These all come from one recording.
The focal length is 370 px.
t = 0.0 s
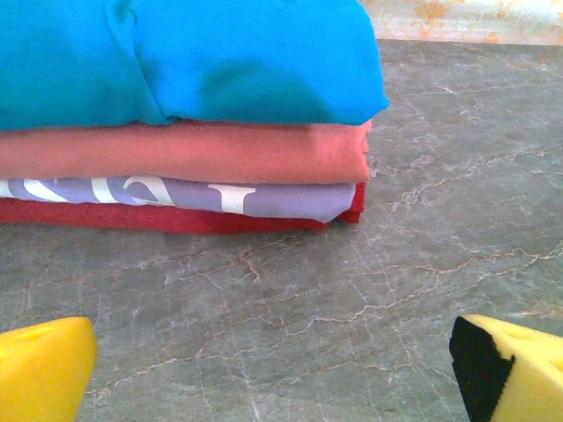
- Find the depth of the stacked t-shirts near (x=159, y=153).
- 15.5 cm
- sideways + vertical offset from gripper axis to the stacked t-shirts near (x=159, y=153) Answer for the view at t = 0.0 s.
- left: 4.8 cm and up: 2.2 cm
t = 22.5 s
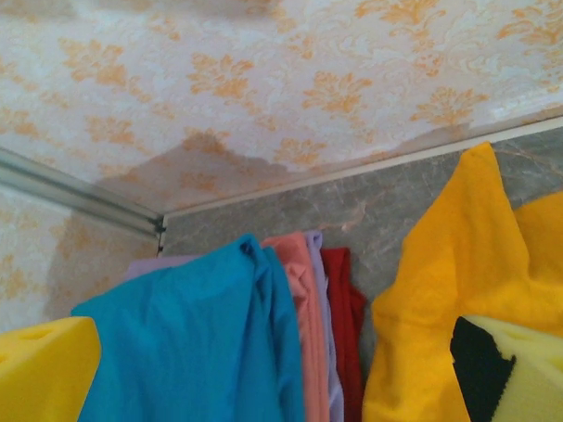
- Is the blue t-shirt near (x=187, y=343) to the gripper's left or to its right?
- left
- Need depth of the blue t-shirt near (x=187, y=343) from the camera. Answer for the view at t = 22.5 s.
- 25.5 cm
